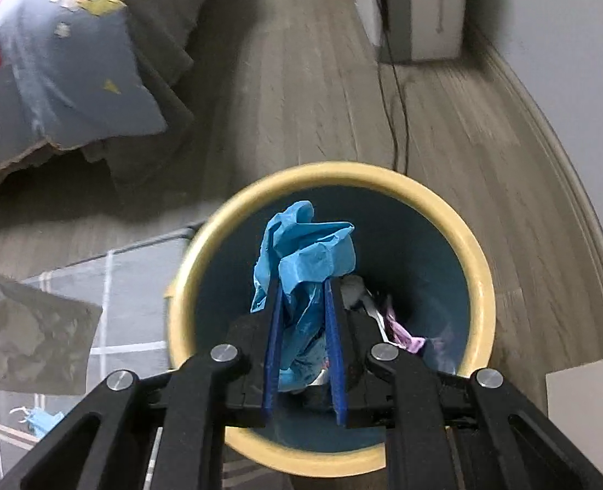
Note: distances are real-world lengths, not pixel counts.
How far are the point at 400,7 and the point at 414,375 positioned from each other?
790mm

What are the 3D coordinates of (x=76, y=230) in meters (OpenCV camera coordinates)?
(-0.554, -0.020, 0.700)

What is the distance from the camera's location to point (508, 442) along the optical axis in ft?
0.166

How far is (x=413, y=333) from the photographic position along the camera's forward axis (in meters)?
0.404

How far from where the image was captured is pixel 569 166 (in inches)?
17.53

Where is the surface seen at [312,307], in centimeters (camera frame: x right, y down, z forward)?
(0.4, 2.3, 11.9)

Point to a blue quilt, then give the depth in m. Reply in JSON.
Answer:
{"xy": [51, 58], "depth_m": 0.389}

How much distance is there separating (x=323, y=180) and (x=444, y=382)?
0.245 metres

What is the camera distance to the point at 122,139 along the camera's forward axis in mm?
609

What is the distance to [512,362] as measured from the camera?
1.365 feet

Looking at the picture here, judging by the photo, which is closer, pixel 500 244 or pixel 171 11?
pixel 500 244

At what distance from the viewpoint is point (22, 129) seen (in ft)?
1.668

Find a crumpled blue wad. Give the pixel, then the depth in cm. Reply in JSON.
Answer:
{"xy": [302, 255], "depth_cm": 11.9}

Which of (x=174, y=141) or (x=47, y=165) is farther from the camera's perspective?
(x=47, y=165)

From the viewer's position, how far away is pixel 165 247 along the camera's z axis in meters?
0.336

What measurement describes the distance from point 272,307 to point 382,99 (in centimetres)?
70.3

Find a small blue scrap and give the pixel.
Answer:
(42,420)

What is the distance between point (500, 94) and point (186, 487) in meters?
0.847

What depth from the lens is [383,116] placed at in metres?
0.667

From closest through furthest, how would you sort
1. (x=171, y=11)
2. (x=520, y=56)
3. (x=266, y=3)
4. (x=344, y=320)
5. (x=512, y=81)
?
(x=344, y=320) < (x=520, y=56) < (x=512, y=81) < (x=171, y=11) < (x=266, y=3)

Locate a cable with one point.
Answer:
(405, 116)
